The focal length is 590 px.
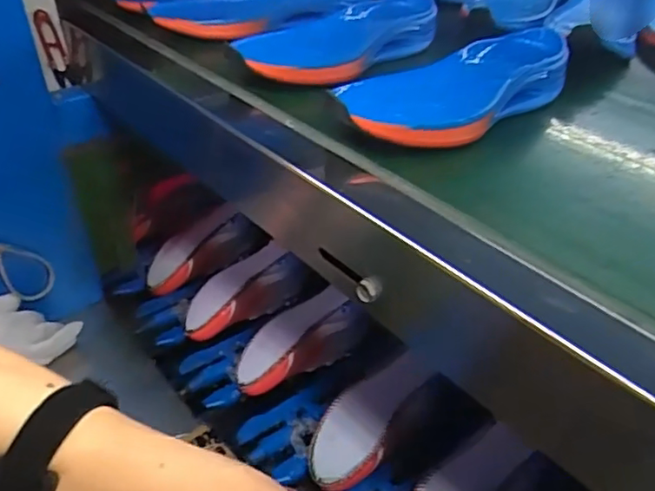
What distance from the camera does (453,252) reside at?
337 millimetres

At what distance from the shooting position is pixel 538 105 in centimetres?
51.2

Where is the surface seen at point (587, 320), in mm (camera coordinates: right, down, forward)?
(133, 38, 301)

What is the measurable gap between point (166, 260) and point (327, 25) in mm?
474

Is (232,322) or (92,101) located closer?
(92,101)

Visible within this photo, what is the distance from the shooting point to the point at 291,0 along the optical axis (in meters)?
0.656

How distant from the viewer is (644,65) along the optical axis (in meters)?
0.603

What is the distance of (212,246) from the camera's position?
3.022 feet

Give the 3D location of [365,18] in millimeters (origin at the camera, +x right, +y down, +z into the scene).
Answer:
(40, -241, 626)

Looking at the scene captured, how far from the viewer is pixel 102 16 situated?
0.701m

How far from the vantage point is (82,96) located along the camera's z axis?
2.305ft

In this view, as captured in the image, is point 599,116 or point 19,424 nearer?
point 19,424

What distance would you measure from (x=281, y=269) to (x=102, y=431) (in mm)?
576

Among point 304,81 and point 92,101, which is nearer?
point 304,81

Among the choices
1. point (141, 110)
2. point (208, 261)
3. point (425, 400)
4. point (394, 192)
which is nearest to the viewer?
point (394, 192)

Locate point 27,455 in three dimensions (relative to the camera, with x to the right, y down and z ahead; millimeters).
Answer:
(-139, 97, 273)

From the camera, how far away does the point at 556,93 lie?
523mm

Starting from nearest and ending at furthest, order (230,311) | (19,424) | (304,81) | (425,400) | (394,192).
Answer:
(19,424) → (394,192) → (304,81) → (425,400) → (230,311)

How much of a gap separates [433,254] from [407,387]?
15.57 inches

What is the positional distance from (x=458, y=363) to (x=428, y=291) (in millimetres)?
90

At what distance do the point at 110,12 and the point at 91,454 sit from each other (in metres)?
0.588

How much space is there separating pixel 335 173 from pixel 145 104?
264 millimetres

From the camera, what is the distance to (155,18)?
24.95 inches
